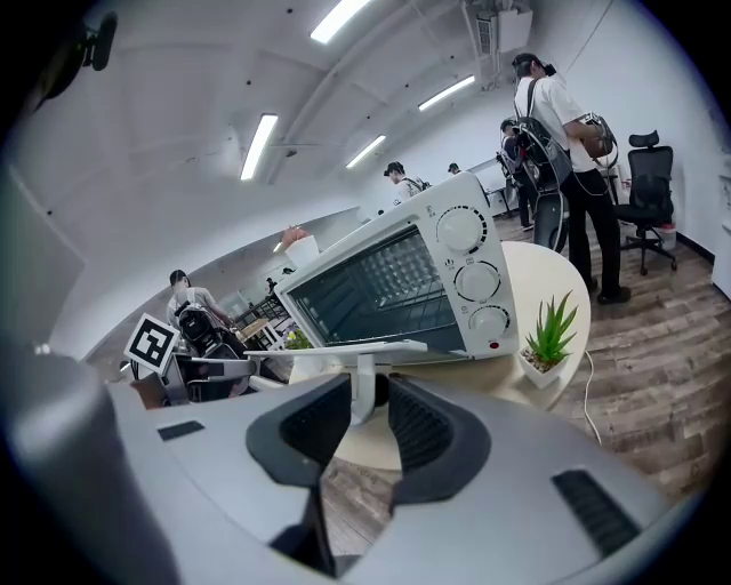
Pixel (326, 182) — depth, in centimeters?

452

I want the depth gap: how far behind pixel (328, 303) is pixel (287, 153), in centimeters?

186

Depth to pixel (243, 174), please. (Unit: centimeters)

197

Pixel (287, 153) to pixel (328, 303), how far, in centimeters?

327

